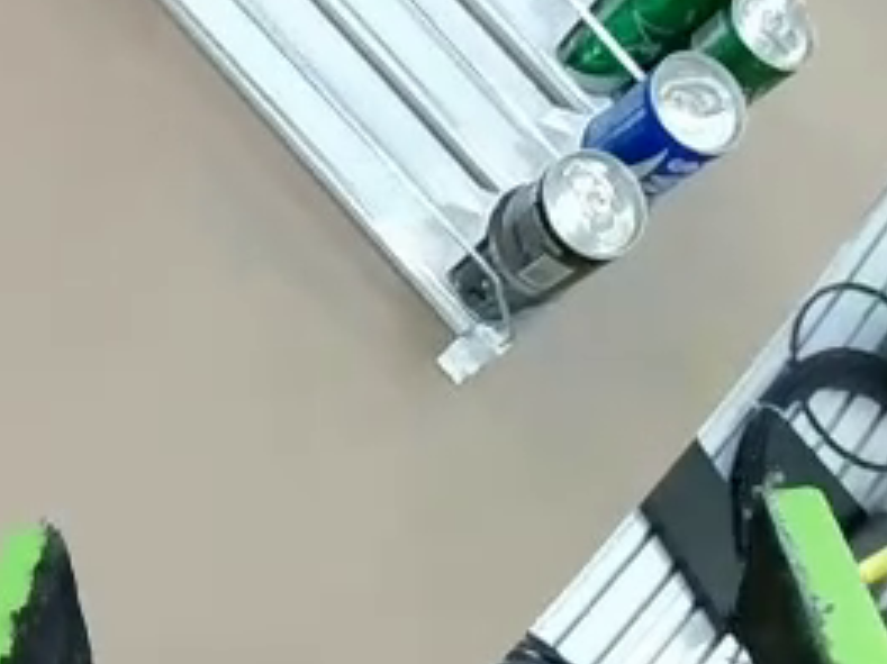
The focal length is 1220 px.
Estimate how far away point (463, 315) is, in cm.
63.1
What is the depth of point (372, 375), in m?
0.614
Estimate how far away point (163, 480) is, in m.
0.568
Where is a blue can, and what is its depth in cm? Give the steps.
Position in the image: (682, 116)
Opposite edges: (638, 85), (704, 166)
Size in the image = √((704 - 638)² + (166 - 85)²) = 104 px
Physical size ≈ 4.8 cm
Distance = focal length · physical size / size in the image = 1220 · 4.8 / 104 = 56.3 cm
